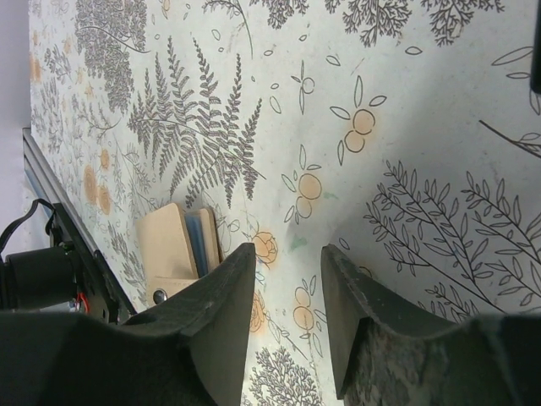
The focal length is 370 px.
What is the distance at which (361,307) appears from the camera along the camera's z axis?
0.266 ft

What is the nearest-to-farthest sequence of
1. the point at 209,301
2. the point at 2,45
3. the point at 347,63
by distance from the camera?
the point at 209,301
the point at 347,63
the point at 2,45

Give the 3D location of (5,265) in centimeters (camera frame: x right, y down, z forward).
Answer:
(-26.0, 6.1, 37.0)

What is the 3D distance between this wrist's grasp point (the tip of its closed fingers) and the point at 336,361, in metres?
0.05

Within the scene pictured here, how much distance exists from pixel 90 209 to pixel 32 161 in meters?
0.27

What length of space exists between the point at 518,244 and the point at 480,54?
0.181ft

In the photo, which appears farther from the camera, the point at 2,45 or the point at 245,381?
the point at 2,45

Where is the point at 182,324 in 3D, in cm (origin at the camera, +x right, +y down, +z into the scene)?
(-1.7, 2.3, 7.0)

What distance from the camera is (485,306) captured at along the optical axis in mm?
107

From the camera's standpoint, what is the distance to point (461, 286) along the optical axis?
0.11 m

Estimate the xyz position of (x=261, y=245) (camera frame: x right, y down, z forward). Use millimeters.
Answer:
(-4, 21, 184)

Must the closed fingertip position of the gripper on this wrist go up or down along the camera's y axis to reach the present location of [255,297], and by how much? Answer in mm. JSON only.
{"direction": "down", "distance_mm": 30}

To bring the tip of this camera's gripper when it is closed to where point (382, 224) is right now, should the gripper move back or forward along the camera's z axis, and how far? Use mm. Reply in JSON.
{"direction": "back", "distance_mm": 18}

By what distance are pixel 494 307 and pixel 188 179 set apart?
0.585ft

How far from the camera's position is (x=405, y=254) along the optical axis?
0.413 ft

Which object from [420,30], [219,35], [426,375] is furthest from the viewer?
[219,35]

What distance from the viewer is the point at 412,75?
11.7 cm

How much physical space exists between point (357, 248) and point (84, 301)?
0.35 m

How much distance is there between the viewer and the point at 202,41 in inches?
8.00

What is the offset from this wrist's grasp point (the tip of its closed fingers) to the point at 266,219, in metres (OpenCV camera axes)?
(-0.009, -0.012, 0.030)

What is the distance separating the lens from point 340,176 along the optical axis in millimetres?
143

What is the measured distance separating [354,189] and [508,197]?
2.08 inches

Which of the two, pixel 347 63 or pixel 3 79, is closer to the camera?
pixel 347 63

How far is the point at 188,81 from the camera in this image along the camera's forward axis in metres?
0.22

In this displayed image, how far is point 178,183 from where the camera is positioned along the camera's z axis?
240 mm

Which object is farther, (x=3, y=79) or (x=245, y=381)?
(x=3, y=79)

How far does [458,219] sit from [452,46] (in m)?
0.05
